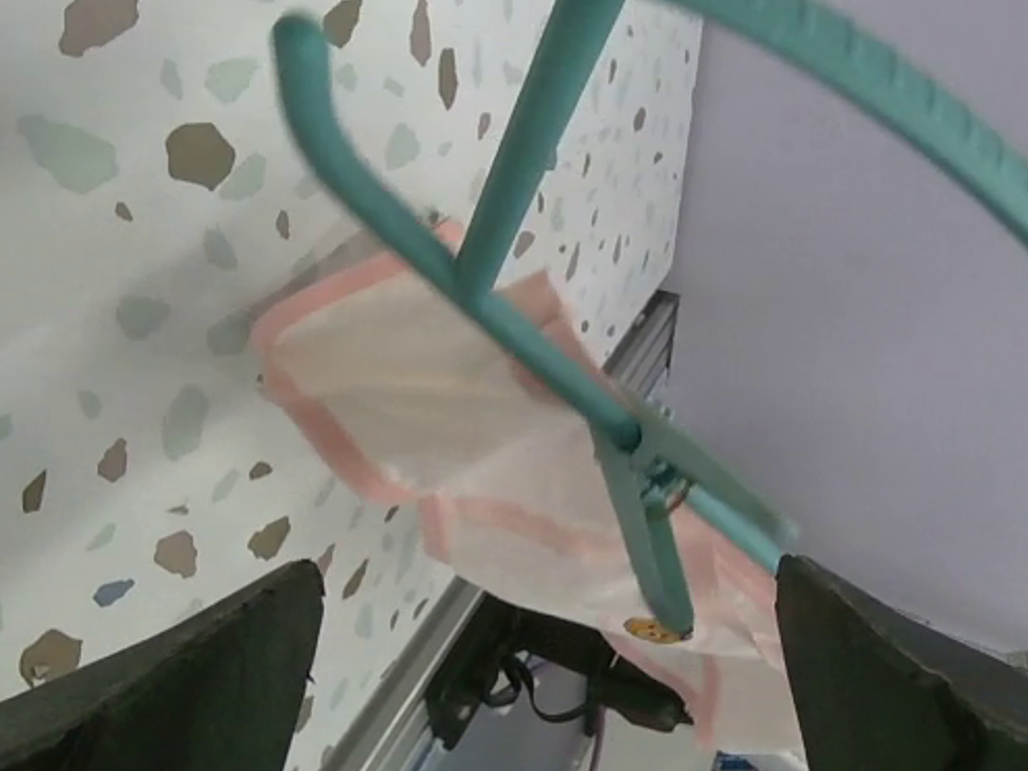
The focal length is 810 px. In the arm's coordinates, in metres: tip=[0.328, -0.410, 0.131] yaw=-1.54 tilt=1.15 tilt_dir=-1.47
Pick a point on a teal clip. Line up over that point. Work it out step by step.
Teal clip: at (642, 528)
Going straight down, the gripper lands at: (73, 384)
Gap right in the picture ≈ 0.017 m
Gap up in the picture ≈ -0.003 m
Picture right, in the arm's axes = (cos(yaw), sin(yaw)) = (cos(-1.54), sin(-1.54)) = (0.031, -1.000)
Picture up, in the arm's axes = (-sin(yaw), cos(yaw)) = (1.000, 0.031)
Move = gap right * picture right + gap up * picture up = 0.017 * (0.031, -1.000) + (-0.003) * (1.000, 0.031) = (-0.002, -0.017) m
Target = tip + move = (0.328, -0.410) + (-0.002, -0.017) = (0.326, -0.427) m
Distance to move = sqrt((-0.002)^2 + (-0.017)^2) = 0.017 m
Lined up before moving (within 0.02 m)? 0.017 < 0.02, so yes
